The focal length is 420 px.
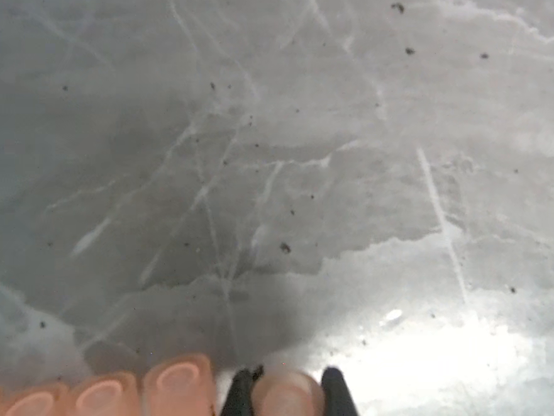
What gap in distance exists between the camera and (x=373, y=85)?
99 millimetres

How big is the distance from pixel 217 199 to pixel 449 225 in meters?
0.060

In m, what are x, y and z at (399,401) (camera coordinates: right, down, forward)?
(0.033, 0.048, 0.119)

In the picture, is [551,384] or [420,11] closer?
[420,11]

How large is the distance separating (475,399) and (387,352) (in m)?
0.029

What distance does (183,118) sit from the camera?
0.323 ft

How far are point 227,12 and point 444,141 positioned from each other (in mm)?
61

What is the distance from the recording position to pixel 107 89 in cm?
9.6

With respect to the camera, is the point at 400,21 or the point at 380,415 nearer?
the point at 400,21

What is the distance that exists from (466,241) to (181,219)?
7.3 centimetres

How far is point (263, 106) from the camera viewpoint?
99mm

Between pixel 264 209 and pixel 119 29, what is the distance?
51mm

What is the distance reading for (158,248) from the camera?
10.5 cm

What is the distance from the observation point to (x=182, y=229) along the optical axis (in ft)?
0.343

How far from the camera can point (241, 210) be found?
0.104m

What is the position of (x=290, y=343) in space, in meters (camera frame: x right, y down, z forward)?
(0.004, 0.032, 0.113)

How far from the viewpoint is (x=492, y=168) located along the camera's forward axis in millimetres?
106

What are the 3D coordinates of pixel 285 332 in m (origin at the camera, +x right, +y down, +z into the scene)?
(0.002, 0.029, 0.113)

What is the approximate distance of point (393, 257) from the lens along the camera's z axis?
11.0 centimetres
